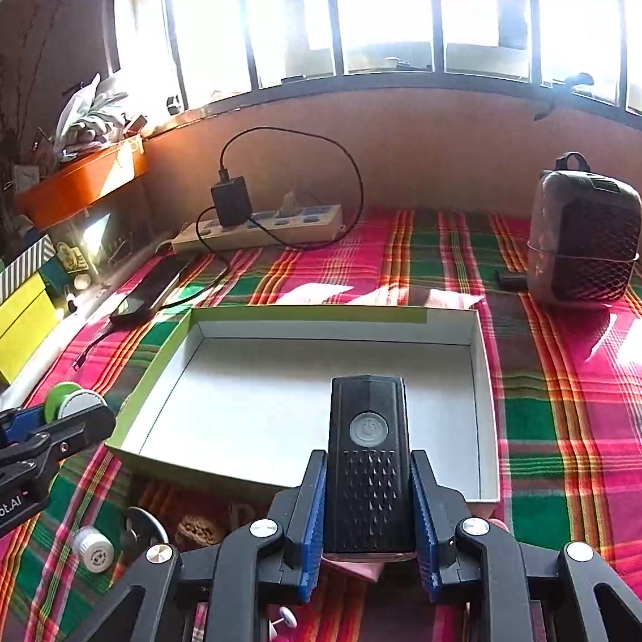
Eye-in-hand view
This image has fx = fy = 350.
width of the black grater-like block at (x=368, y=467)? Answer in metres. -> It measures about 0.026 m.
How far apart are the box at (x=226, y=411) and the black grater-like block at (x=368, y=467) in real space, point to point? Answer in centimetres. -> They're about 16.8 cm apart.
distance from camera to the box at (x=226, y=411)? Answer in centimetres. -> The box at (x=226, y=411) sits about 24.1 cm away.
